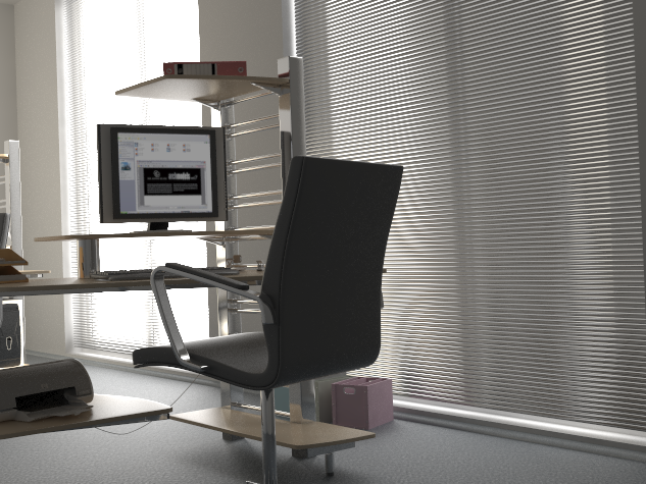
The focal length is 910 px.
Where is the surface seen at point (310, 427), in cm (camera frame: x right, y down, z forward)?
(-5, 70, 342)

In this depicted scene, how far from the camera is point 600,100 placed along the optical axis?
3.57m

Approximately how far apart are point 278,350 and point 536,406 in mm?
1860

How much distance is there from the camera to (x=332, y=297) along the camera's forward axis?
247cm

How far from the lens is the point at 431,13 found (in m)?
4.20

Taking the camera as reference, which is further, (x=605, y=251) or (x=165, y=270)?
(x=605, y=251)

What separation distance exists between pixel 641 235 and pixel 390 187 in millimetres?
1317

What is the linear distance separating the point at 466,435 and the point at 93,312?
145 inches

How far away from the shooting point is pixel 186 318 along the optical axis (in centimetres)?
578

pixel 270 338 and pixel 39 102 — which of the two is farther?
pixel 39 102

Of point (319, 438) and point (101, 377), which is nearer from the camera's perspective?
point (319, 438)

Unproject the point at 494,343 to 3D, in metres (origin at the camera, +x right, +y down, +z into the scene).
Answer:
(0.73, 0.44, 3.97)

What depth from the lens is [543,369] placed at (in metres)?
3.79

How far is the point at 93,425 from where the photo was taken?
2962 millimetres

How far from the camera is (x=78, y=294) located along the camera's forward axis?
693 centimetres

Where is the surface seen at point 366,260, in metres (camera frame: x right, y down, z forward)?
(0.12, 0.05, 2.59)

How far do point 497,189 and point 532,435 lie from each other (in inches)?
40.7

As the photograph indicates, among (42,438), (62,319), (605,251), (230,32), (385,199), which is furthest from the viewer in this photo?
(62,319)

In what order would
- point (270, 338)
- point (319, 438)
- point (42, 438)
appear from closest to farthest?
point (270, 338), point (319, 438), point (42, 438)

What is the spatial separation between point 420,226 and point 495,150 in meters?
0.53

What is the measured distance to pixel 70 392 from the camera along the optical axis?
3158mm

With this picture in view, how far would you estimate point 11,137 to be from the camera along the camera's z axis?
24.7 ft

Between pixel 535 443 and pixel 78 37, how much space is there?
4817mm
